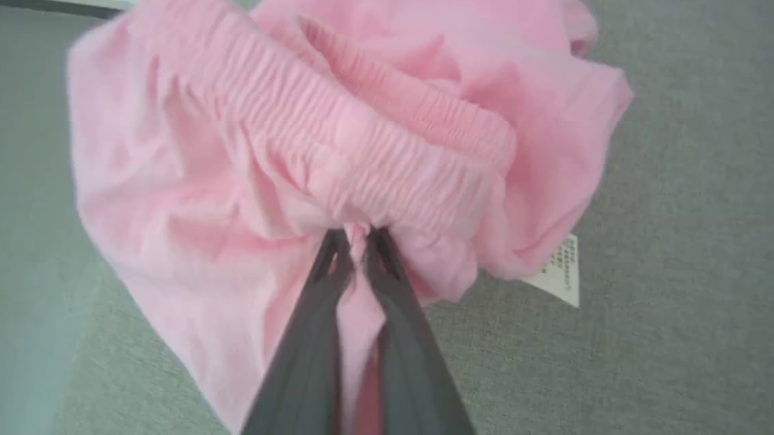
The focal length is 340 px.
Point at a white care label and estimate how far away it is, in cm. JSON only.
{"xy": [558, 272], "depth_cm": 16.8}
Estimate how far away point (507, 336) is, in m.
0.16
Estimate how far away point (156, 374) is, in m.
0.18
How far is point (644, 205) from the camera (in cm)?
17.8
